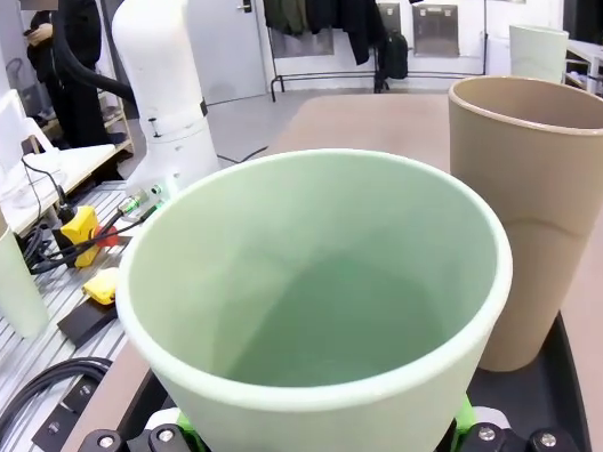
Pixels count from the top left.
depth reading for the brown cup @ column 535, row 220: 156 millimetres.
point-to-point distance pixel column 129, row 220–pixel column 484, row 90: 607 millimetres.
pixel column 537, row 400 distance from lens: 199 millimetres.
pixel column 289, row 129 distance from lens: 623 millimetres.
